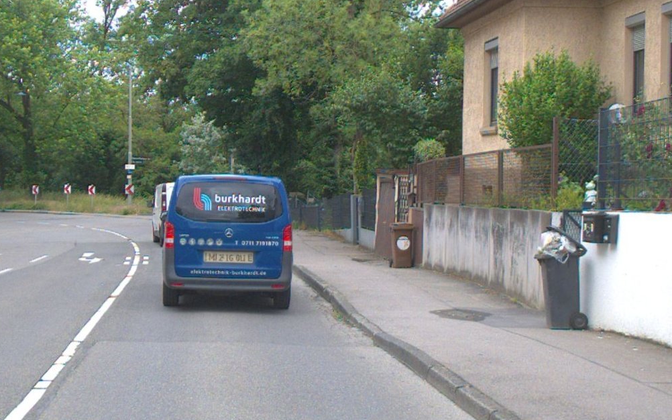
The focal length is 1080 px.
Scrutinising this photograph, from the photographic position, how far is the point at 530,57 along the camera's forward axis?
20.3 m

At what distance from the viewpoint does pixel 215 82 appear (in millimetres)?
43936

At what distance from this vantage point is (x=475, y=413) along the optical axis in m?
7.98

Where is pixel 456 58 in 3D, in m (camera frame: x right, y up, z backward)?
(3.08, 3.73, -28.23)

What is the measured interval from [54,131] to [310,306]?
58253 millimetres

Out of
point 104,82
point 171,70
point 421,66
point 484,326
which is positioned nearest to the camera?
point 484,326

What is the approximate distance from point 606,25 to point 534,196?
533cm

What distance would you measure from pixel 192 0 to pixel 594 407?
4199 cm

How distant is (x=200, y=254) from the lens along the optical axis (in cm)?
1450

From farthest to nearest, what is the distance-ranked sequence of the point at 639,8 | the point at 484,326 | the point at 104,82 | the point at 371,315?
the point at 104,82, the point at 639,8, the point at 371,315, the point at 484,326

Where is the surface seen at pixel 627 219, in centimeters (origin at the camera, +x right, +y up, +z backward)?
(322, -9, -1237)

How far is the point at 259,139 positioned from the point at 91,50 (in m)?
33.0

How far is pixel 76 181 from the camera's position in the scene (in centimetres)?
7333

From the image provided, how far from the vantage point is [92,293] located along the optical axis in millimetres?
16994

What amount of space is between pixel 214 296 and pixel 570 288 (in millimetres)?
4738

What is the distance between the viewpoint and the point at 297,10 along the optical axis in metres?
33.7

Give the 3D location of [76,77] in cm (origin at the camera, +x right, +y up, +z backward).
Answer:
(-1695, 826, -6968)

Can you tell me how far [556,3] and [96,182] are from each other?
2169 inches

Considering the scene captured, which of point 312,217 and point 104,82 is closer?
point 312,217

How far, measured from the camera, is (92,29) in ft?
254

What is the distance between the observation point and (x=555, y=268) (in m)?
13.0

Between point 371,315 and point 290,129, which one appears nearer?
point 371,315

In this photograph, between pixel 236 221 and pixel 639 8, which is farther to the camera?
pixel 639 8
